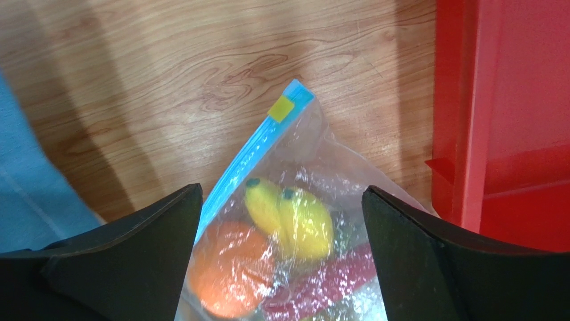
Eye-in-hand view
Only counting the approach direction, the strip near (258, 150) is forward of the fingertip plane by 3 centimetres.
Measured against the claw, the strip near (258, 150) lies left.
